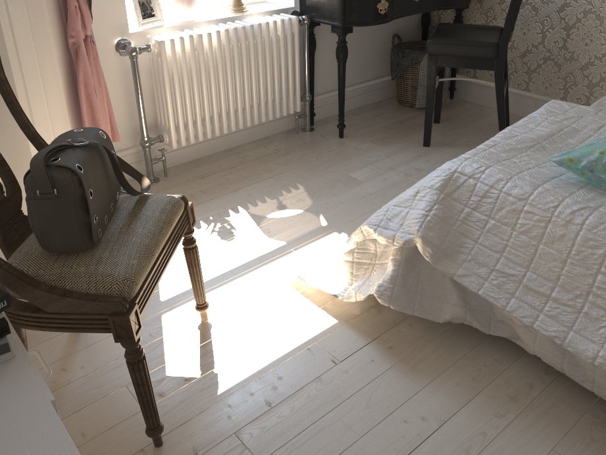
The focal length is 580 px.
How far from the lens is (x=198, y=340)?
1853 mm

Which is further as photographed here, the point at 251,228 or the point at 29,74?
the point at 251,228

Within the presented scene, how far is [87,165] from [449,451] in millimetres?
1115

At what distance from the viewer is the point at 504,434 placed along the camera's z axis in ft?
5.01

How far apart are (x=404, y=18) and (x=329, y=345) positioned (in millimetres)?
2557

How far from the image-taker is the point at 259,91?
2941mm

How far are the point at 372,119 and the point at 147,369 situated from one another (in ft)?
7.92

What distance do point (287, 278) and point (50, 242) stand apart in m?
0.93

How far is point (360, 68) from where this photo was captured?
140 inches

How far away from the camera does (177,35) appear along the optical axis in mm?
2547

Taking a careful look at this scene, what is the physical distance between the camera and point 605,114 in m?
1.96

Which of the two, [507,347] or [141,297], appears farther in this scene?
[507,347]

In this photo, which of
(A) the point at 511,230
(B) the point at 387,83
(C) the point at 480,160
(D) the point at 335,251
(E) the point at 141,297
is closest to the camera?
(E) the point at 141,297

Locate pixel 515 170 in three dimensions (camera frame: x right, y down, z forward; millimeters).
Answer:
(624, -167, 1682)

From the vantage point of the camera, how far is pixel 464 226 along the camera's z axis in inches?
67.0

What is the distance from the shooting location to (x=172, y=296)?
2043 millimetres

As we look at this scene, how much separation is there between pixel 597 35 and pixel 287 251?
2082 mm

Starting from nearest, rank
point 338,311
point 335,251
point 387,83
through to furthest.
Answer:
point 338,311
point 335,251
point 387,83

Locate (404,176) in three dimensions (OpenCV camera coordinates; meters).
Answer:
(0.50, -0.25, 2.80)

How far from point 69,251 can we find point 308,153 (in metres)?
1.83

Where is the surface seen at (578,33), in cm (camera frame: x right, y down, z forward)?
(150, -105, 302)

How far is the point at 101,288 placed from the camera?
1.32 meters

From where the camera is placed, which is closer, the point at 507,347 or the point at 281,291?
the point at 507,347
